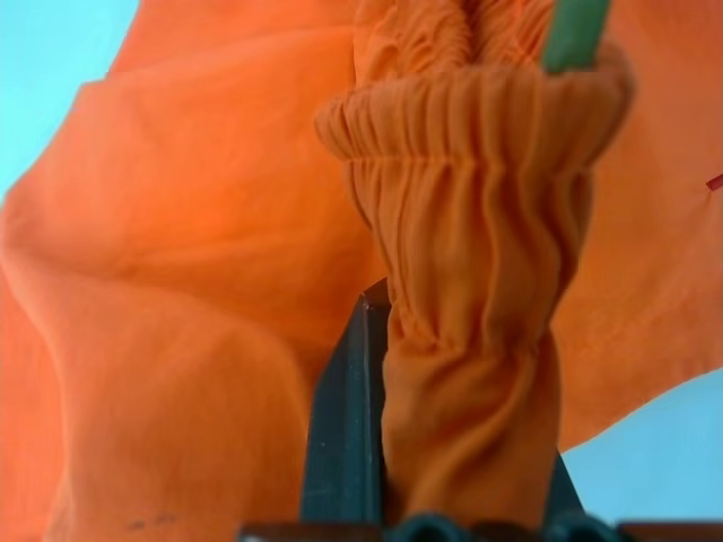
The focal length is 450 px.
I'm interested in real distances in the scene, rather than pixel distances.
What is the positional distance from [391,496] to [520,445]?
0.068ft

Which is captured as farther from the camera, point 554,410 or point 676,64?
point 676,64

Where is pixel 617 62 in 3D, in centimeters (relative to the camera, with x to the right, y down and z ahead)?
(4.3, -3.5, 7.4)

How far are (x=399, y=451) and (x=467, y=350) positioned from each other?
0.058ft

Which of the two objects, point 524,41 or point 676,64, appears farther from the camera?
point 676,64

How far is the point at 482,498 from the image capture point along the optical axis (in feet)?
0.215

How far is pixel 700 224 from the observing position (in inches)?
5.94

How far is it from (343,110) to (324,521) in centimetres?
6.1

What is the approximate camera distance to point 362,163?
0.074m

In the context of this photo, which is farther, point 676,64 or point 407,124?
point 676,64

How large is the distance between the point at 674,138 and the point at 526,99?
11.6 centimetres

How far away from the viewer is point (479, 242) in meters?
0.071

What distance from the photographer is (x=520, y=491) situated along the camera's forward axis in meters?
0.066

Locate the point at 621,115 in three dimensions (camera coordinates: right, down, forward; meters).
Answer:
(0.042, -0.025, 0.071)

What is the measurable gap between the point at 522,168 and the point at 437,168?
13 millimetres

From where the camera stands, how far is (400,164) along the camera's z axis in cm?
7.4

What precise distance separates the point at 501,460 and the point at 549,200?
0.136 ft

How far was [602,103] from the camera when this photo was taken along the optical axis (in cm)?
6.9

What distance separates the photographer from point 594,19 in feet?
0.241

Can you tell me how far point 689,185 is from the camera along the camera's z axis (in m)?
0.150

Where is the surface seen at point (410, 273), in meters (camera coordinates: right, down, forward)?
(0.008, 0.000, 0.071)
